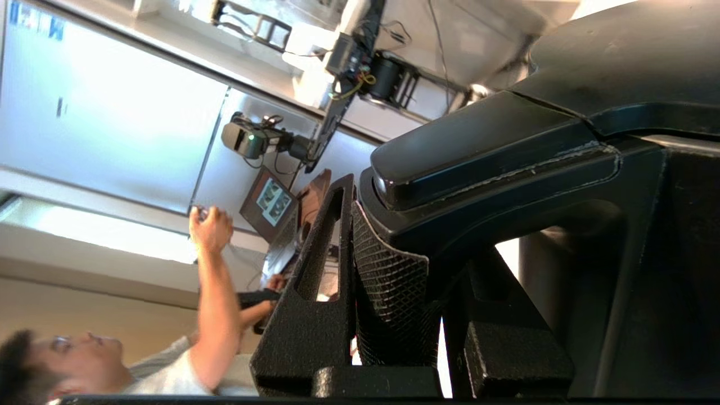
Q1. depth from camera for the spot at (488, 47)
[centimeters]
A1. About 149 cm

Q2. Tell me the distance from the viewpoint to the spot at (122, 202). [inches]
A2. About 61 in

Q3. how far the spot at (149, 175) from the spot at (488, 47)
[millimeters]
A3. About 1491 mm

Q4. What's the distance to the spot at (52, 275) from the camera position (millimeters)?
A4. About 2462 mm

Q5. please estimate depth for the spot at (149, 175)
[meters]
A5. About 1.51 m

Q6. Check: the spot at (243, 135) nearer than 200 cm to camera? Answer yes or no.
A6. Yes

